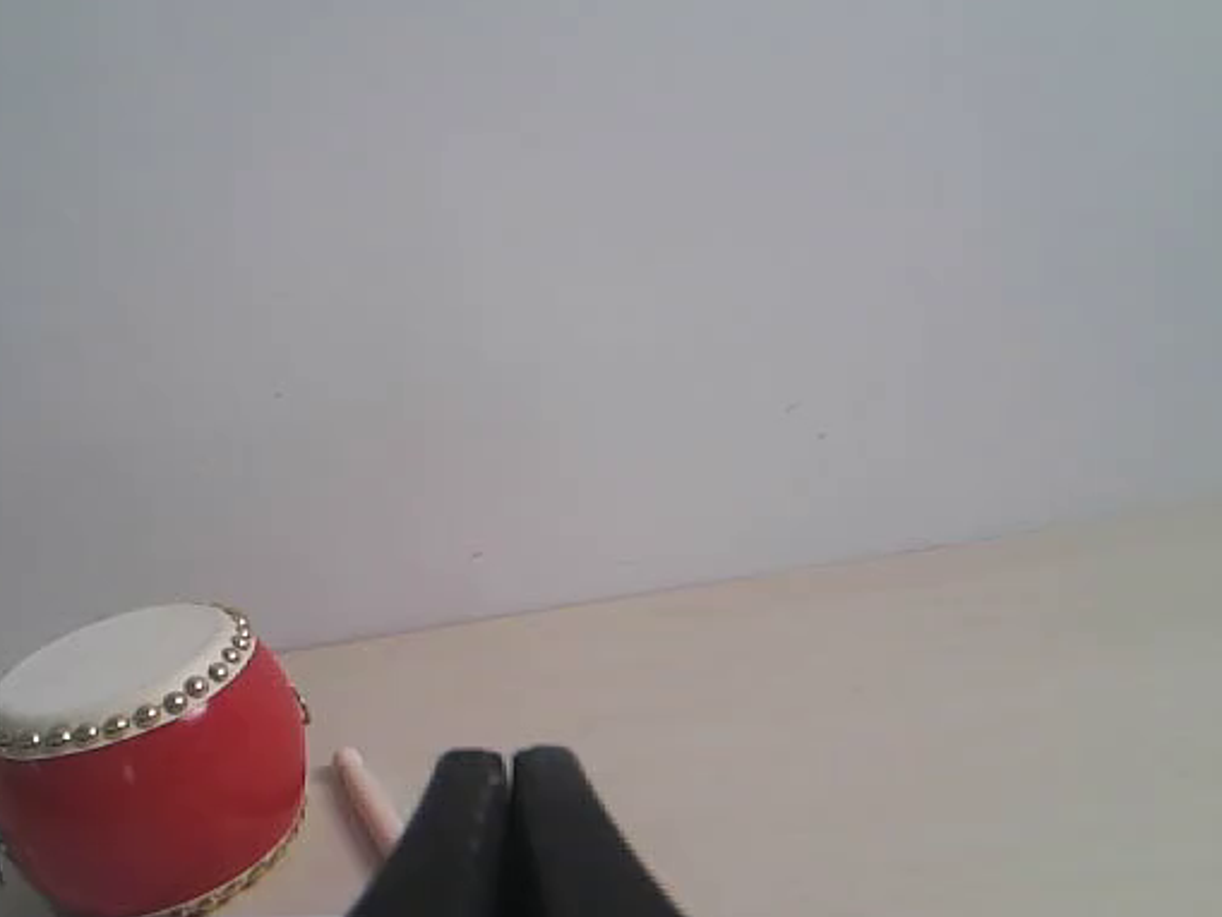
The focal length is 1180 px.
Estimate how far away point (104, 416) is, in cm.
68.2
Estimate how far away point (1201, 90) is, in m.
0.575
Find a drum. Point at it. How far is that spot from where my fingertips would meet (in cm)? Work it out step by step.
Where the fingertips would meet: at (514, 840), depth ≈ 12.0 cm
Drum: at (140, 759), depth ≈ 49.4 cm
Ahead = object depth - fingertip depth = 49.4 - 12.0 = 37.4 cm
Right of the fingertips ≈ -15.0 cm
Down from the fingertips ≈ 7.1 cm
Total distance = √(ahead² + right² + down²) = √(37.4² + (-15.0)² + 7.1²) = 40.9 cm
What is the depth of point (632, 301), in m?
0.635
